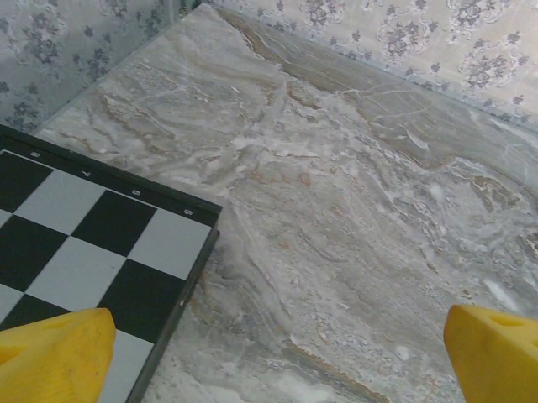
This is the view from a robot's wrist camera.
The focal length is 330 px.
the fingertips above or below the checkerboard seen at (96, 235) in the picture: below
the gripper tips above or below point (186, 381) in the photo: above
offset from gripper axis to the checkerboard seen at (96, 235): 4.6 inches left, 1.5 inches down
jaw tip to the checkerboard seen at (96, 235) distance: 6.5 inches
